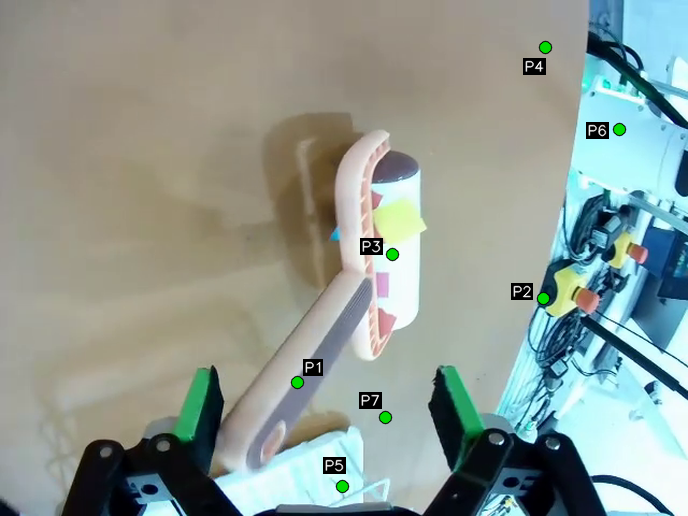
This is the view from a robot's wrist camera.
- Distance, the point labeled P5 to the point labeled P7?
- ~3.4 in.
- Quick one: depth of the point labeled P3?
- ~7.8 in.
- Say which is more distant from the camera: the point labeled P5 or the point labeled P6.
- The point labeled P6.
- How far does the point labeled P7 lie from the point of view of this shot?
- ~15.1 in.
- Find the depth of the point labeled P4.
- ~9.6 in.
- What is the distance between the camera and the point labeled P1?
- ~5.7 in.
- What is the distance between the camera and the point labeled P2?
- ~26.8 in.
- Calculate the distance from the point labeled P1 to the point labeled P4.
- ~11.7 in.
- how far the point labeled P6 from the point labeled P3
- ~18.5 in.
